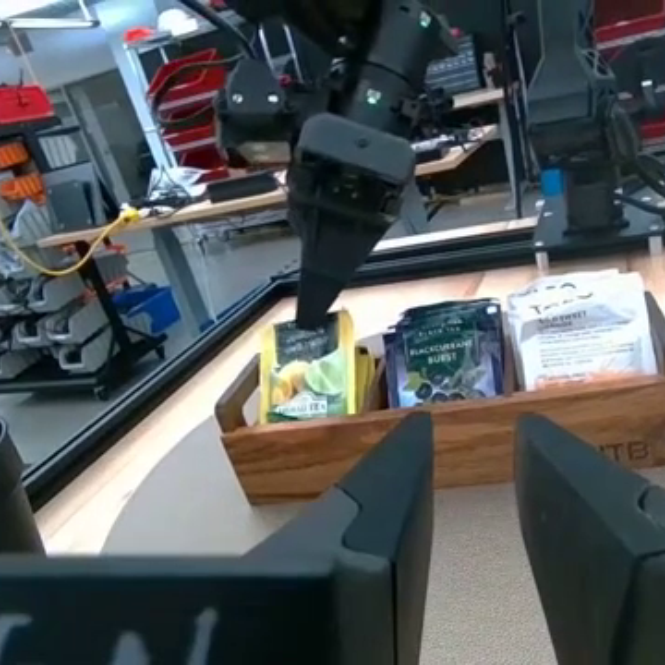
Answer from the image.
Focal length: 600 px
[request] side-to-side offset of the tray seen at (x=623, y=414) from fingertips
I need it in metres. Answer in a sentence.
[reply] I need to move sideways to line up with the tray seen at (x=623, y=414), and the move is 0.086 meters to the right.
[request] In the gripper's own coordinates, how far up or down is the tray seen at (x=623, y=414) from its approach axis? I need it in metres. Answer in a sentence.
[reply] The up/down move of the end effector in its own frame that lines it up with the tray seen at (x=623, y=414) is 0.077 meters down.
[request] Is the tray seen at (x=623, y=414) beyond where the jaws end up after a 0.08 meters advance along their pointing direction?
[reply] yes
